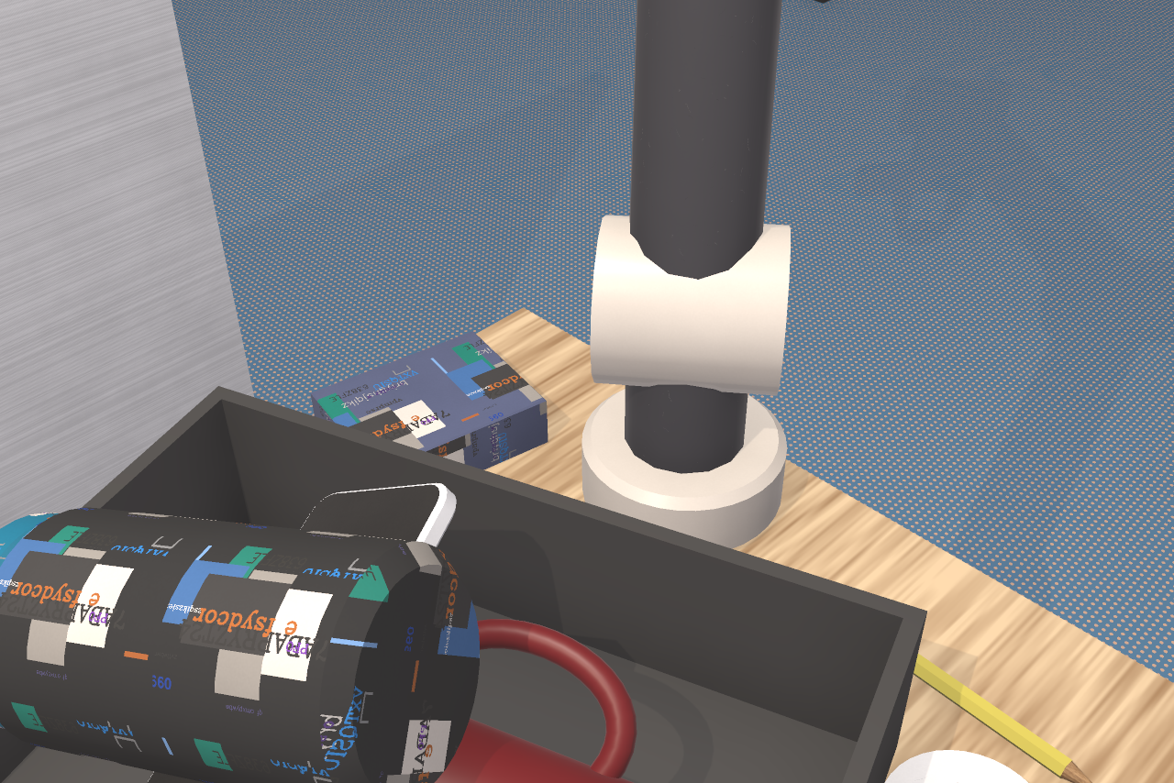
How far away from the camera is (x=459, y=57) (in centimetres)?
253.4

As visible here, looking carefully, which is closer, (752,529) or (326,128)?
(752,529)

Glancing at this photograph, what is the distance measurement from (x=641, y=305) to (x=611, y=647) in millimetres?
137

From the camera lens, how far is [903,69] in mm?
2478

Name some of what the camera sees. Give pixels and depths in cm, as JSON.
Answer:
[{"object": "box", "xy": [443, 403], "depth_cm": 61.5}]

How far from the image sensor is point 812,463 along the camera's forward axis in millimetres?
1589

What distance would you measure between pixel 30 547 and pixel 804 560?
31.7 centimetres

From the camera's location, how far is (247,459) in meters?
0.558

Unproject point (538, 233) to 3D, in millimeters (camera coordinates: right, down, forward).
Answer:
(-74, -244, 2016)

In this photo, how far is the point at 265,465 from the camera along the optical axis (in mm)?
555

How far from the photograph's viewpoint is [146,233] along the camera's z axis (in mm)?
951

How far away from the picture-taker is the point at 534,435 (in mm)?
625

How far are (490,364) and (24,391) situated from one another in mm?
463

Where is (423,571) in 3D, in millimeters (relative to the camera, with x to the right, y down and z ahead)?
(-46, 51, 367)

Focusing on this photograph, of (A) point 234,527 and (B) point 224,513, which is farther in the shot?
(B) point 224,513

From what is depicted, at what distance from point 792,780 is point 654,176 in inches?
9.07

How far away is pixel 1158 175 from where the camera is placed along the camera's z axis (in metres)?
2.147

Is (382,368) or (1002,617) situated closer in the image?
(1002,617)
